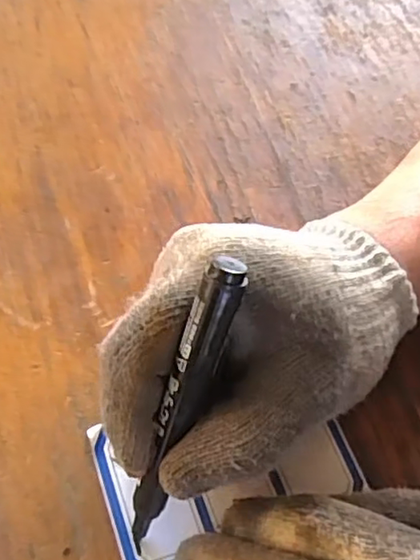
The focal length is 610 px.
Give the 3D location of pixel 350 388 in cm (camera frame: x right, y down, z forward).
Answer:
(5.4, 4.3, 24.1)

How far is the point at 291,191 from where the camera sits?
0.374 m

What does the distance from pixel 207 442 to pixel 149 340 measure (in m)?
0.043

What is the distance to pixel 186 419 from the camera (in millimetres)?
228

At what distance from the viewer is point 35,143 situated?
0.367 m

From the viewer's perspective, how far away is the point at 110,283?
327 mm

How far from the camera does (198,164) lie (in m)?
0.375

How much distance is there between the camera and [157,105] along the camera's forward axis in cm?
39.6

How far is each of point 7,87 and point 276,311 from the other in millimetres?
259

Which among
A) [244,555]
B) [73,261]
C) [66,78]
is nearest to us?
[244,555]

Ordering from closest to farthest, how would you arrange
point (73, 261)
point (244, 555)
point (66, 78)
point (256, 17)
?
point (244, 555)
point (73, 261)
point (66, 78)
point (256, 17)

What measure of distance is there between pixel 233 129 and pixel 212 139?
1.6 cm

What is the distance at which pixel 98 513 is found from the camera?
0.269 m

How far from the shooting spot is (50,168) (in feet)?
1.180

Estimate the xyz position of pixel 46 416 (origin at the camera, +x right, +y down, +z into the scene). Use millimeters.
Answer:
(-79, 67, 287)

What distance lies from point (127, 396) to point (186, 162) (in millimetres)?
193

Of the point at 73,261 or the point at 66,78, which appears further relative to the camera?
the point at 66,78

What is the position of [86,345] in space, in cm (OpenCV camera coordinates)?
(-6.4, 3.4, 30.7)

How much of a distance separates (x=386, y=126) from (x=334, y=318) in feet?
0.715

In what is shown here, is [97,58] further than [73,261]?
Yes

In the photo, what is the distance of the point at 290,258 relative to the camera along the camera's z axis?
0.236m
